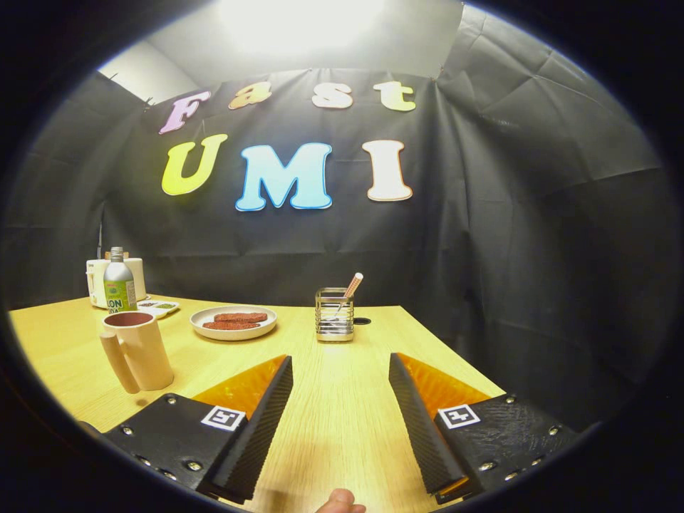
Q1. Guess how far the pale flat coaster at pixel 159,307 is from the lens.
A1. I'd say 50.2 cm.

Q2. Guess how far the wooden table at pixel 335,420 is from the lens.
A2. I'd say 17.8 cm.

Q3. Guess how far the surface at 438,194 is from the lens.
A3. I'd say 78.3 cm.

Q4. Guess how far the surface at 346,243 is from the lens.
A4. I'd say 78.0 cm.

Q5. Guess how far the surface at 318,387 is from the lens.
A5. I'd say 24.8 cm.

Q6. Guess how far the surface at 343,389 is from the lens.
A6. I'd say 24.2 cm.

